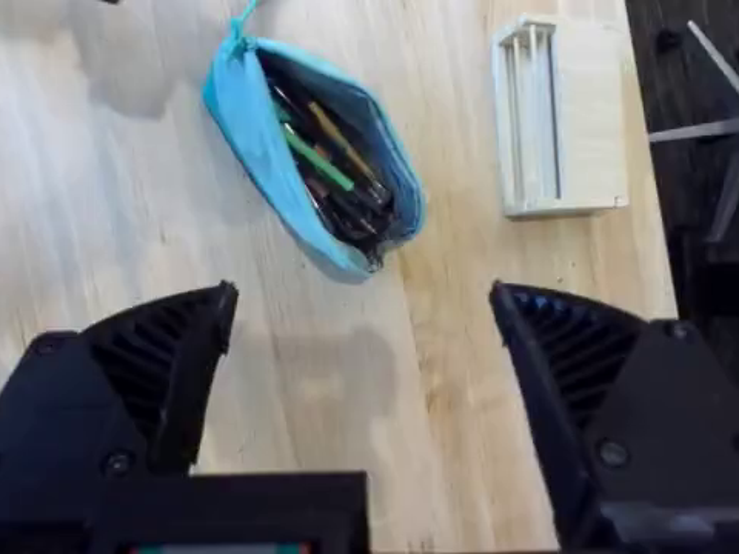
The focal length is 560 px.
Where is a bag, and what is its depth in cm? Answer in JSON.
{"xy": [236, 90], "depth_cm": 46.5}
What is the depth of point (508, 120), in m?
0.57
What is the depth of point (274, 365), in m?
0.52
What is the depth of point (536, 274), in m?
0.59
